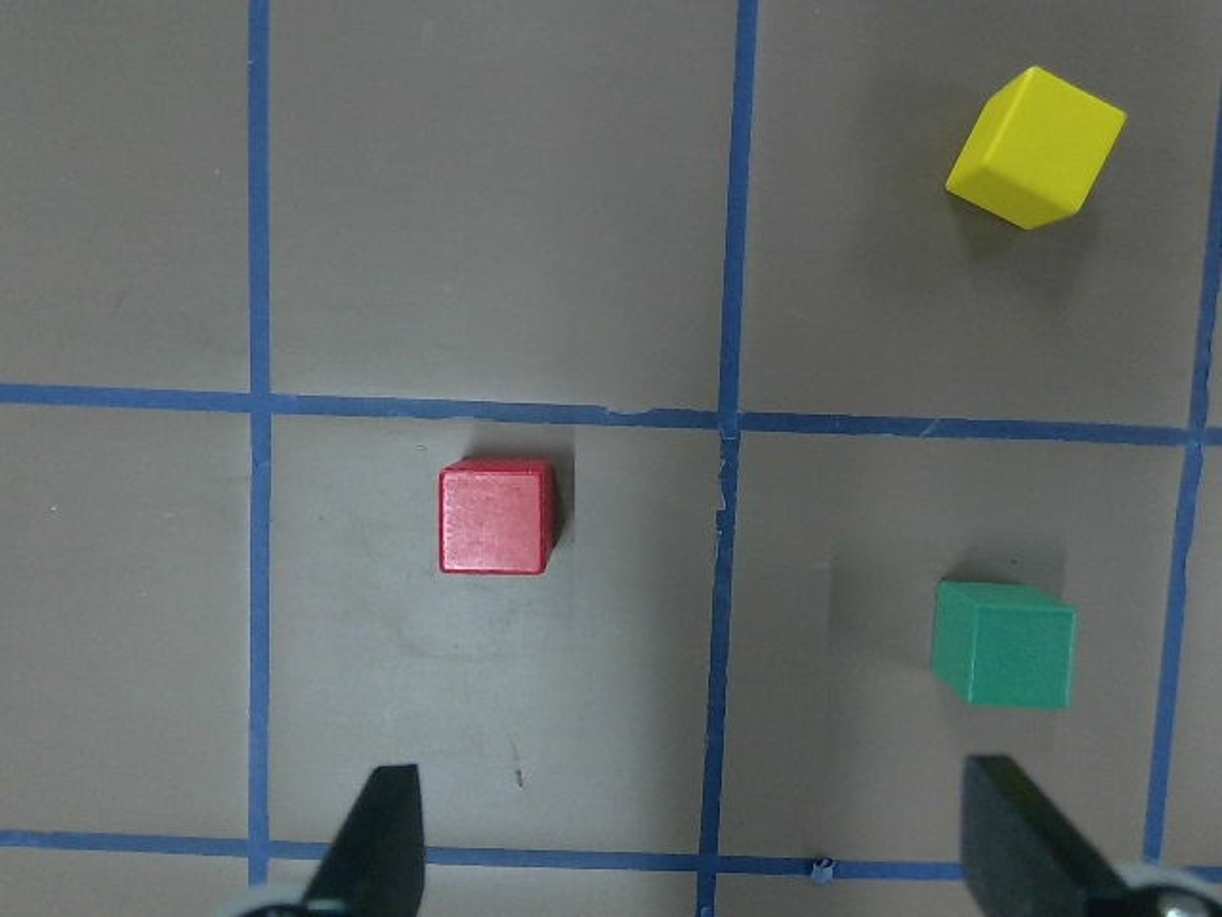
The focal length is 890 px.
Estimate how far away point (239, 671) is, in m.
0.468
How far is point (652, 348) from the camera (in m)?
0.454
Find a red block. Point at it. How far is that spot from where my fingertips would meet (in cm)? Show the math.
Where the fingertips would meet: at (684, 779), depth ≈ 16.0 cm
Red block: at (499, 501), depth ≈ 40.7 cm
Ahead = object depth - fingertip depth = 40.7 - 16.0 = 24.7 cm
Right of the fingertips ≈ -6.6 cm
Down from the fingertips ≈ -3.9 cm
Straight-line distance = sqrt(ahead^2 + right^2 + down^2) = sqrt(24.7^2 + (-6.6)^2 + (-3.9)^2) = 25.9 cm
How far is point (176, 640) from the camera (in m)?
0.467
